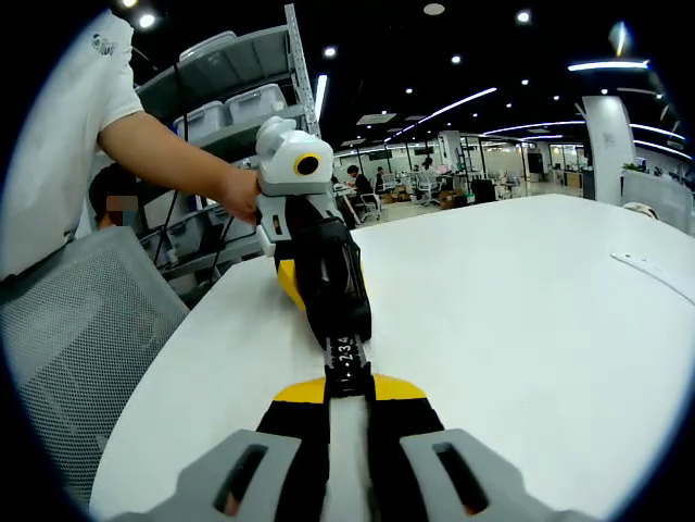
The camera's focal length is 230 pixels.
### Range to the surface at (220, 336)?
0.20 m

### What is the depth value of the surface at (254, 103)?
0.86 m

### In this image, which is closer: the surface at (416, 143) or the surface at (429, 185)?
The surface at (429, 185)

